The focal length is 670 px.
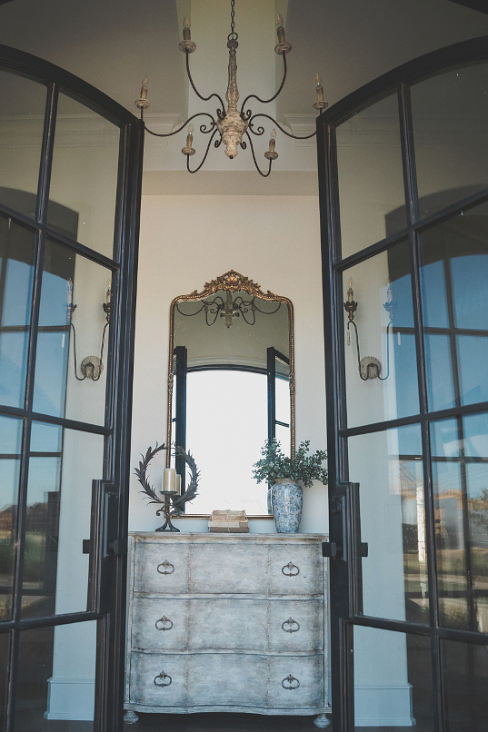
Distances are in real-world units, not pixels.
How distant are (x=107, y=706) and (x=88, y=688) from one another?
106 millimetres

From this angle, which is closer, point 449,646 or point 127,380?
point 449,646

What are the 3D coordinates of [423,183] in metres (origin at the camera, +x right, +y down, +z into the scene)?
(0.60, -0.61, 2.26)

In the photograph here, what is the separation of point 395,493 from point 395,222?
3.03 ft

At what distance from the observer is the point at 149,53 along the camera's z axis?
10.7 ft

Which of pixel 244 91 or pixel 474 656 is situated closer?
pixel 474 656

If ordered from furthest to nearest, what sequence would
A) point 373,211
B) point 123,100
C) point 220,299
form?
point 220,299, point 123,100, point 373,211

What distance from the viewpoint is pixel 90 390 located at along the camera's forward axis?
2.38 metres

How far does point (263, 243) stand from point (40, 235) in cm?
263

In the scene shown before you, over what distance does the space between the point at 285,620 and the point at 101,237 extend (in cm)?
242

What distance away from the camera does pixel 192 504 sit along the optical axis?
14.3 feet

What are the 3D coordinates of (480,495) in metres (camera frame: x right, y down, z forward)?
(0.67, 0.37, 1.94)

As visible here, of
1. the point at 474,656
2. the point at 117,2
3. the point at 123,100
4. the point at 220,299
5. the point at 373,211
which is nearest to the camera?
the point at 474,656

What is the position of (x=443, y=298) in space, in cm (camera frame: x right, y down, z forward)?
(63, -21, 216)

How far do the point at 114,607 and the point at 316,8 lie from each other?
2630 millimetres

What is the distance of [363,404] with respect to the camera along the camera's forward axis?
2.38 meters

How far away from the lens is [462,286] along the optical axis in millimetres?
2110

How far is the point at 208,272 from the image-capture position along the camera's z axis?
184 inches

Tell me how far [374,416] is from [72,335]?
1086mm

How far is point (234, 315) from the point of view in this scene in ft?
15.1

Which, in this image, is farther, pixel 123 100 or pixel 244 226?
pixel 244 226

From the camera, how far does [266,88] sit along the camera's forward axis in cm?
408

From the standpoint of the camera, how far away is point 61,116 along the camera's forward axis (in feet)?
7.82
